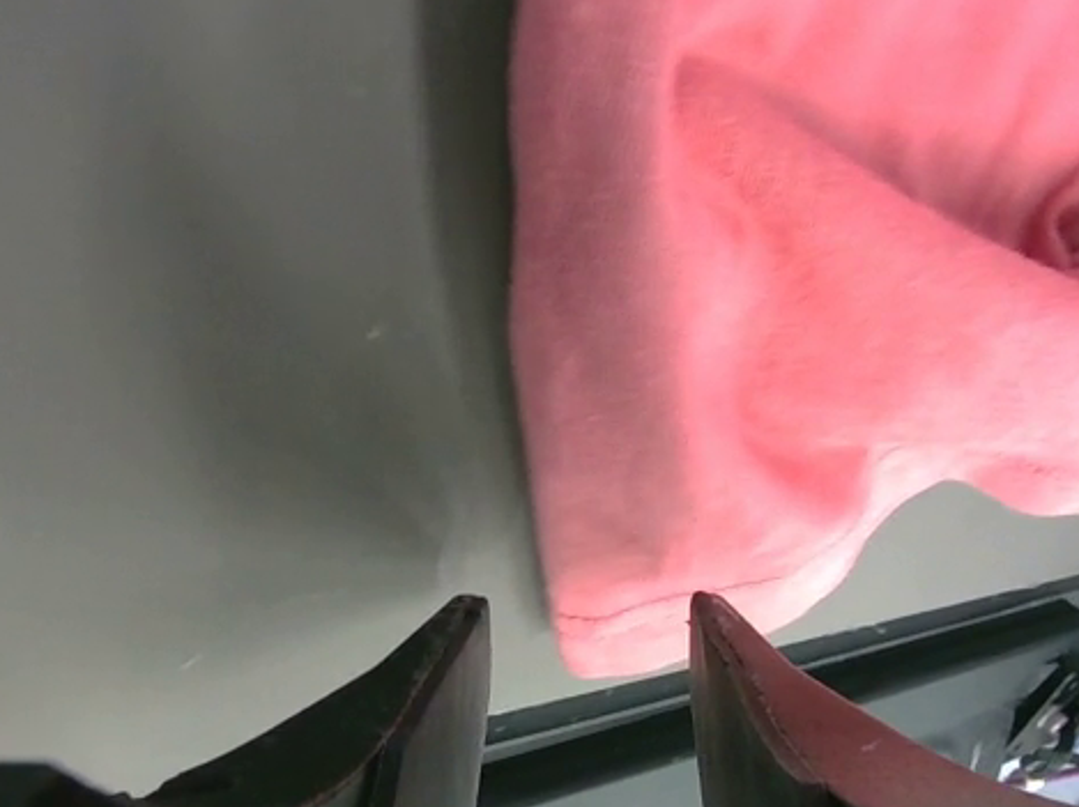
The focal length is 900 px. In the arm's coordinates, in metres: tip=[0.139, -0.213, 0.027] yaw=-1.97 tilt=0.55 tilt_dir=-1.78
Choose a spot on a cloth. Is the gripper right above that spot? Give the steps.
Cloth: at (886, 221)
Where the gripper would land: (556, 575)
Offset right in the image ≈ 0.049 m
Offset up in the image ≈ 0.056 m
Image right, in the arm's axes = (cos(yaw), sin(yaw)) = (cos(-1.97), sin(-1.97)) = (-0.389, -0.921)
Image up, in the arm's axes = (-sin(yaw), cos(yaw)) = (0.921, -0.389)
Move = offset right · image right + offset up · image up = 0.049 · (-0.389, -0.921) + 0.056 · (0.921, -0.389) = (0.033, -0.067) m
New position = tip + move = (0.139, -0.213) + (0.033, -0.067) = (0.172, -0.280) m
Distance to move = √(0.033² + (-0.067)²) = 0.075 m
Lined up (within 0.02 m)? 0.075 ≥ 0.02, so no
